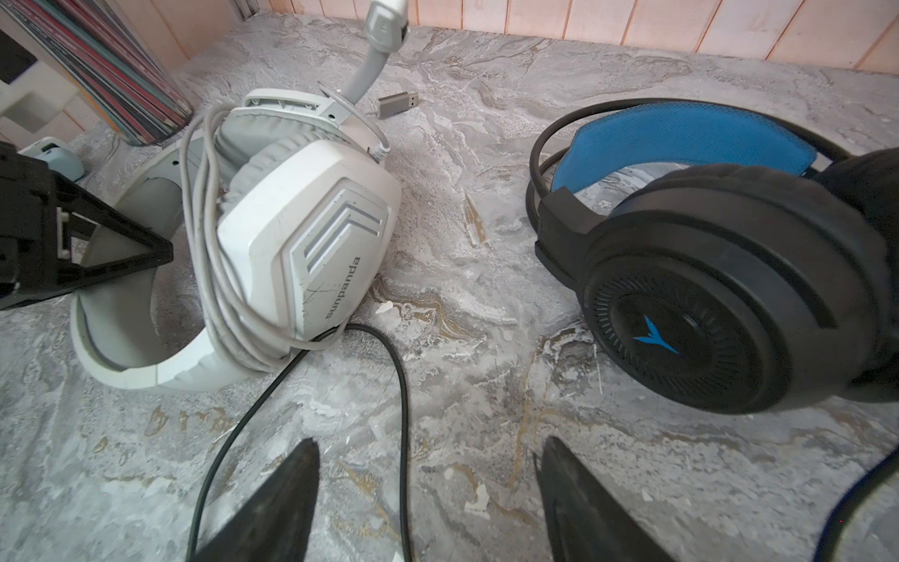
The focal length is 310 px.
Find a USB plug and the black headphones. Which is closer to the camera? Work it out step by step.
USB plug: pixel (398, 104), depth ~ 33.3 cm
Black headphones: pixel (705, 291), depth ~ 11.0 cm
Comparison: 11.0 < 33.3
Closer to the camera: black headphones
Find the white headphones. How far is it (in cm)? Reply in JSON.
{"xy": [311, 229], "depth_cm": 14.3}
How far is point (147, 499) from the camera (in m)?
0.174
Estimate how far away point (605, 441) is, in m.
0.163
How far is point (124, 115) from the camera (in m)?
0.338
